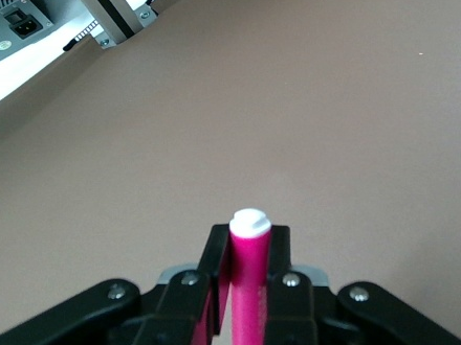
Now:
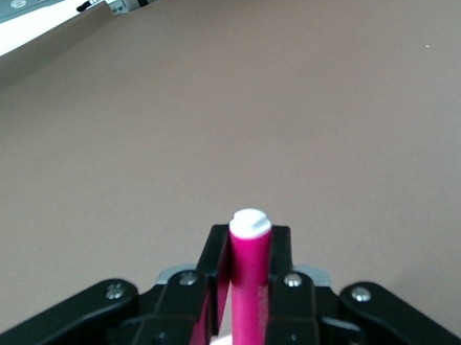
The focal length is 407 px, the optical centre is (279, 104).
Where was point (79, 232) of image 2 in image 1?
hidden
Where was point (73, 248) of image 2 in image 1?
hidden
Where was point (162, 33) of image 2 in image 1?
[153, 65]
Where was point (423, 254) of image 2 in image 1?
[434, 278]
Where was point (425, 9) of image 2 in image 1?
[416, 12]
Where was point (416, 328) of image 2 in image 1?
on the gripper
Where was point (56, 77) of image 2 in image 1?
[53, 123]
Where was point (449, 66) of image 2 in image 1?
[445, 73]
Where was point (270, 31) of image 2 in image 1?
[261, 52]
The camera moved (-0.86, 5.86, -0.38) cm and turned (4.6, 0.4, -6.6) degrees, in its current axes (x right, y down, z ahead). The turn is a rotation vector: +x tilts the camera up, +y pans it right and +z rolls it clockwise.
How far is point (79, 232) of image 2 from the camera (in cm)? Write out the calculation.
In image 1: hidden, so can't triangulate
Estimated depth ≈ 34.8 cm
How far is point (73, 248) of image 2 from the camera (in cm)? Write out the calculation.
In image 1: hidden, so can't triangulate
Estimated depth ≈ 34.0 cm
